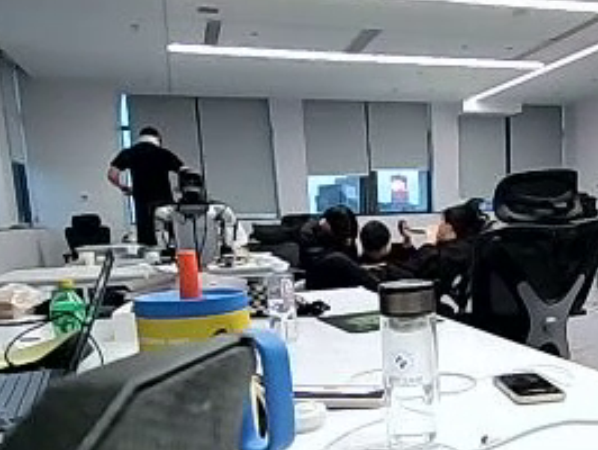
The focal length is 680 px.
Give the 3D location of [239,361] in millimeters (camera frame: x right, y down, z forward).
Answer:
(-8, 18, 92)

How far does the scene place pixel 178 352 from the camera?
0.086 metres

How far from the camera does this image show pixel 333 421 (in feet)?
2.824

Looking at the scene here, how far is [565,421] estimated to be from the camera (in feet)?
2.497

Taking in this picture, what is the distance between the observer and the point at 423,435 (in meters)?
0.722

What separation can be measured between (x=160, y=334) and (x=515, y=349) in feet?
2.720

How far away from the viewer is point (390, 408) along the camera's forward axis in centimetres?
73.5

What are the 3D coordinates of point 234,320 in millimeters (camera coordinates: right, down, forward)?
(-48, 73, 531)

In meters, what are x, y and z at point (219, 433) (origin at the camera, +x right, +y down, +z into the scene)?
(-0.010, 0.026, 0.087)

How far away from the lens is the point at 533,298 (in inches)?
72.92

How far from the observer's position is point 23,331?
64.20 inches

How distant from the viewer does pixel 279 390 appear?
0.498 metres

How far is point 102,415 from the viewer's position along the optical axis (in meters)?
0.071
